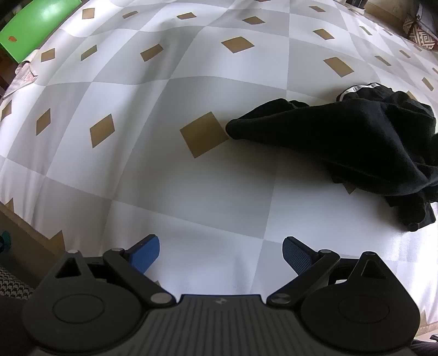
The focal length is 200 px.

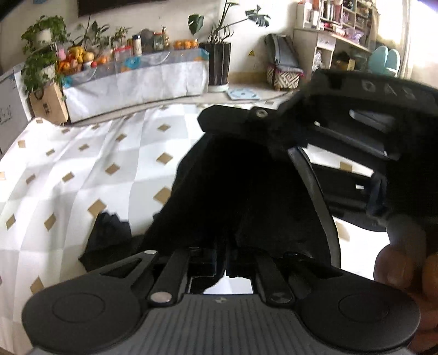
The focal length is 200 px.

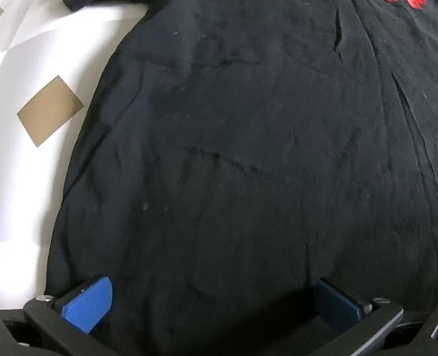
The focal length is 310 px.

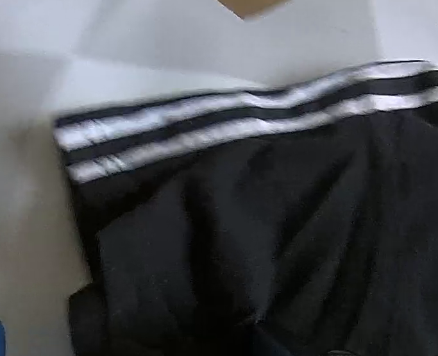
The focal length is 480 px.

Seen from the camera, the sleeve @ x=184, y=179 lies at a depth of 17.4cm.
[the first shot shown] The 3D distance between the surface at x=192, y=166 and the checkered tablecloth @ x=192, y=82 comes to 13.1cm.
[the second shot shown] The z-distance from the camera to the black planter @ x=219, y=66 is 149.7cm.
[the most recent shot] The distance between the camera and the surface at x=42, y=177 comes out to 19.0cm.
